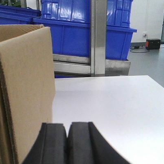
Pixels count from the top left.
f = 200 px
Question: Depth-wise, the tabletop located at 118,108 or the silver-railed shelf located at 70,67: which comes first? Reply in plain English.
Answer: Between the tabletop located at 118,108 and the silver-railed shelf located at 70,67, the one that comes first in depth is the tabletop.

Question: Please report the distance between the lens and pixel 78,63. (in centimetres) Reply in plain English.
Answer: The distance from the camera to pixel 78,63 is 89.1 centimetres.

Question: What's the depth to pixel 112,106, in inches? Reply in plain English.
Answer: Looking through the camera, pixel 112,106 is about 24.5 inches away.

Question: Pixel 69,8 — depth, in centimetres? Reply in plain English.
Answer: The camera sees pixel 69,8 at a depth of 86.0 centimetres.

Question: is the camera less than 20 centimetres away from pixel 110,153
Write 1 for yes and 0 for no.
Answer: 1

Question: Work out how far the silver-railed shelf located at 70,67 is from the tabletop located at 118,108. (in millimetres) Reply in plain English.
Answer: The distance from the silver-railed shelf located at 70,67 to the tabletop located at 118,108 is 336 millimetres.

